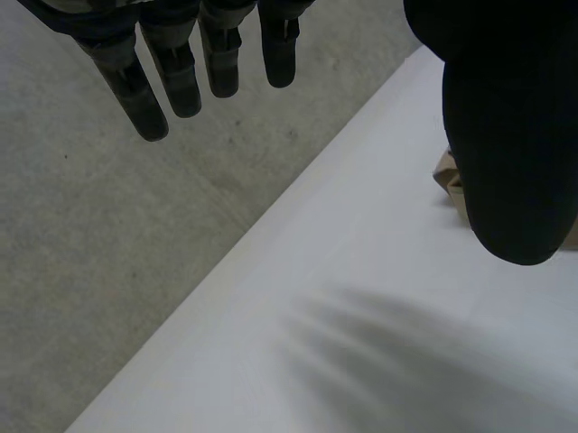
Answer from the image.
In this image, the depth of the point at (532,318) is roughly 18.4 cm.
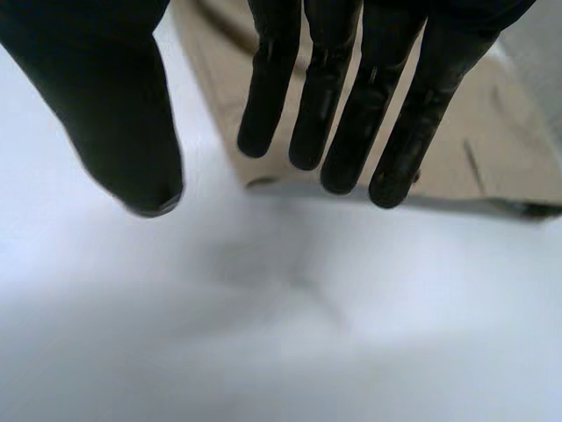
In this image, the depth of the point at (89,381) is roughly 14.7 cm.
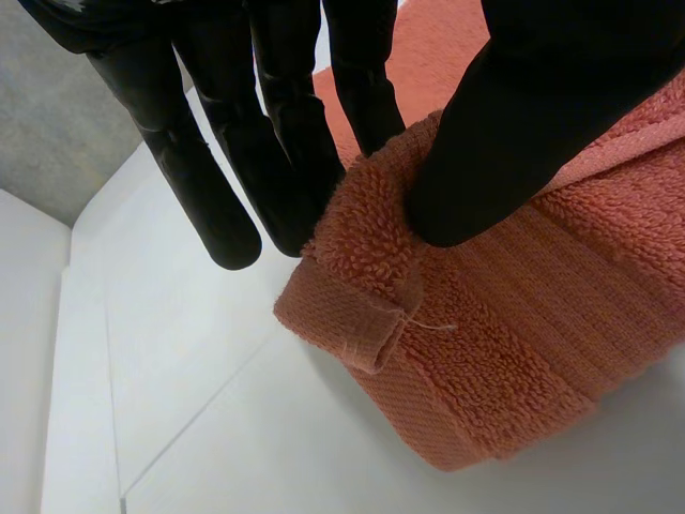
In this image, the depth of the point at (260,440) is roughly 19.3 cm.
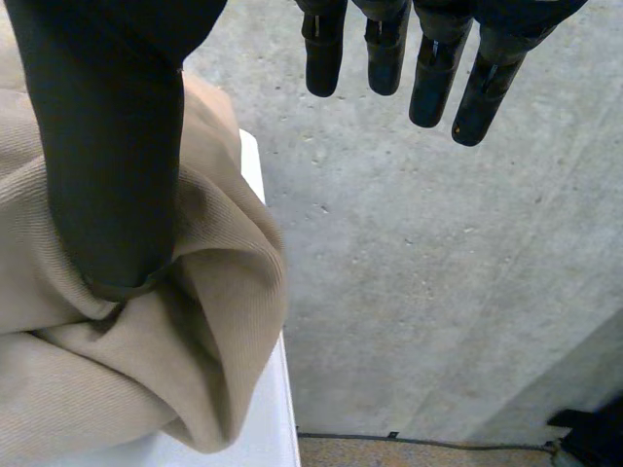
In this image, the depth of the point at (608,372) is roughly 96.3 cm.
